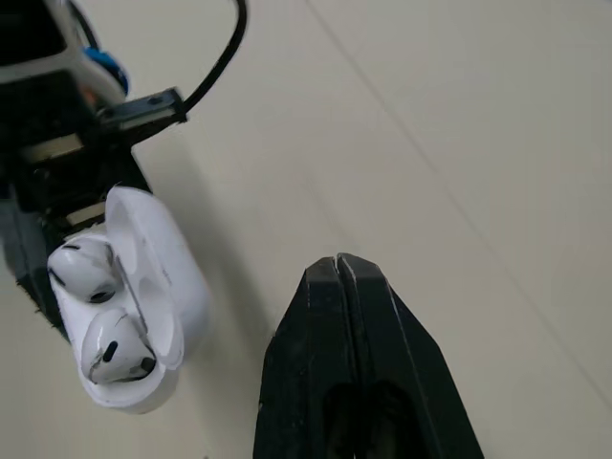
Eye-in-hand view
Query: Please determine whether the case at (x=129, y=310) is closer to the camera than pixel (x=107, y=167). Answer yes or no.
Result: yes
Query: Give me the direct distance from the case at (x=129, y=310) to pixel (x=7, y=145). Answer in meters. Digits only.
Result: 0.083
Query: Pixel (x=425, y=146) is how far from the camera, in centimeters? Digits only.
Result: 32.5
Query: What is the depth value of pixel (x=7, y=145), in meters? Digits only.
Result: 0.127
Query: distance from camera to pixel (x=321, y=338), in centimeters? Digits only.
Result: 6.4
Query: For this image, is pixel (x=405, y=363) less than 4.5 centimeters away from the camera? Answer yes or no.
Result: no
